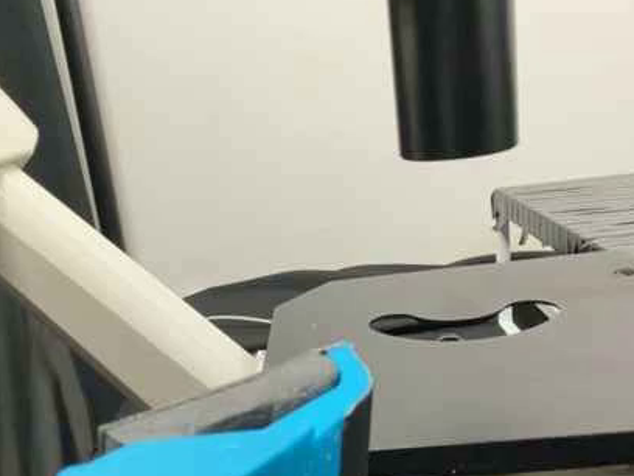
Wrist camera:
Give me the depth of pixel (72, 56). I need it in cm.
I'd estimate 110 centimetres.

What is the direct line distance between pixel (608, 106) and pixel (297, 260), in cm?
Close to 53 centimetres.

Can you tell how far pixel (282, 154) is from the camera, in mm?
It's about 1124 millimetres away.

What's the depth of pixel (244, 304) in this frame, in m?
Estimated at 0.87 metres.

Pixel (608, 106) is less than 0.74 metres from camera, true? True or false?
False

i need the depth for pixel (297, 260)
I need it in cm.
Somewhere near 117 centimetres.

